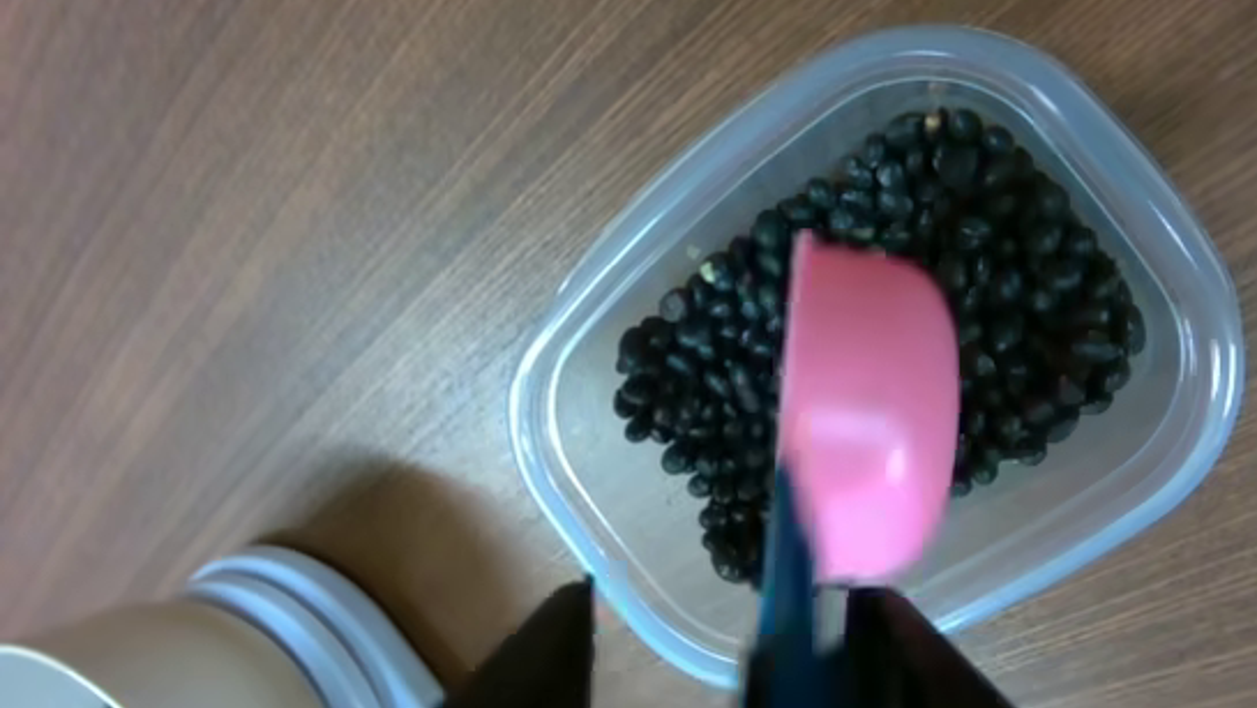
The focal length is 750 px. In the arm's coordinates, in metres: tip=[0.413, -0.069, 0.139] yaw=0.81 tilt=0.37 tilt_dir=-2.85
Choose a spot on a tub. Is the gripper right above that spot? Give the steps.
Tub: pixel (1195, 328)
Going straight down, the gripper lands at: (887, 349)
Gap right in the picture: about 0.065 m
Gap up in the picture: about 0.027 m
Picture right, in the arm's axes = (cos(yaw), sin(yaw)) = (cos(0.81), sin(0.81)) = (0.689, 0.724)
Picture up, in the arm's axes = (-sin(yaw), cos(yaw)) = (-0.724, 0.689)
Move = gap right * picture right + gap up * picture up = 0.065 * (0.689, 0.724) + 0.027 * (-0.724, 0.689) = (0.025, 0.066) m
New position = tip + move = (0.413, -0.069) + (0.025, 0.066) = (0.438, -0.003) m
Distance to move = sqrt(0.025^2 + 0.066^2) = 0.071 m
Lined up (within 0.02 m)? 0.071 >= 0.02, so no
